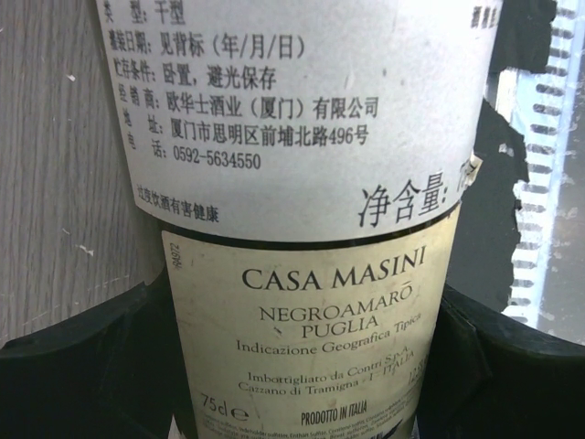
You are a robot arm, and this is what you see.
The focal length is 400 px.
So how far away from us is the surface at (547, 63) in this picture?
Looks like 21.4 cm.
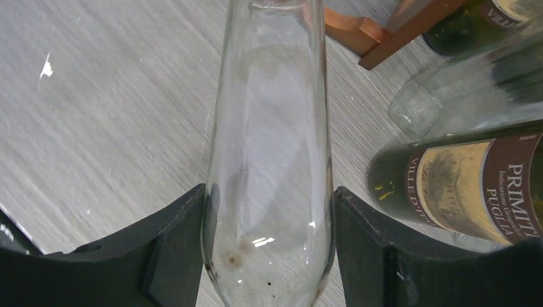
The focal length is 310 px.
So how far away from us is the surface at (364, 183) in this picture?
Looks like 31.0 cm.
